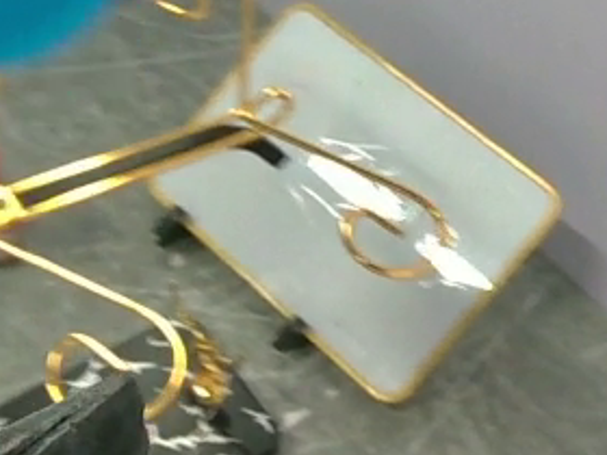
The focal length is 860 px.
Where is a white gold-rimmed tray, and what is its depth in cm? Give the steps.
Position in the image: (267, 217)
Endpoints: (267, 299), (435, 98)
Apparent size = sqrt((435 - 267)**2 + (299 - 98)**2) = 262 px
Actual size ~ 21.1 cm
Depth = focal length * actual size / apparent size = 860 * 21.1 / 262 = 69.3 cm
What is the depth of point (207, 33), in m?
0.90
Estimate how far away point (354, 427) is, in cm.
66.1
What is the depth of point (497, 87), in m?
0.73
